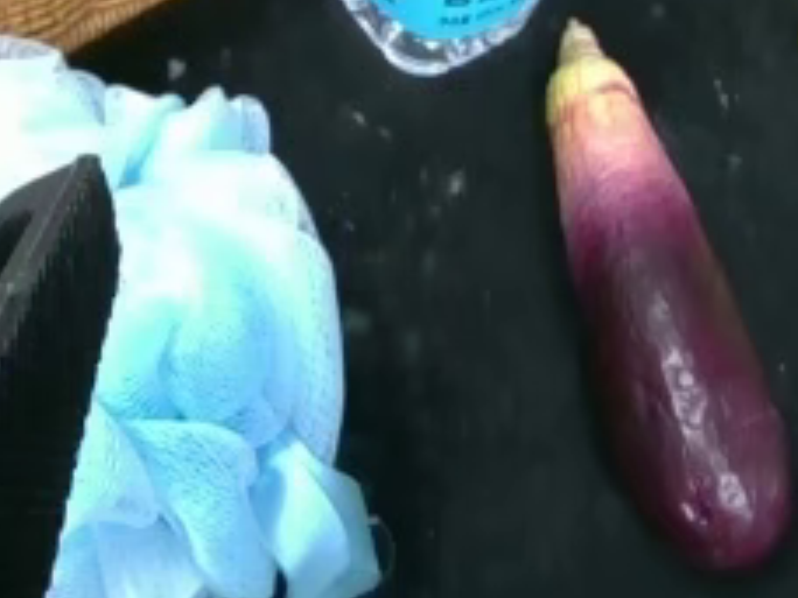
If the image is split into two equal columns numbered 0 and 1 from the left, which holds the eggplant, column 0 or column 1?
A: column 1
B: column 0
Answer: A
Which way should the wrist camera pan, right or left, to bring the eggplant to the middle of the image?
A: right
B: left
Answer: A
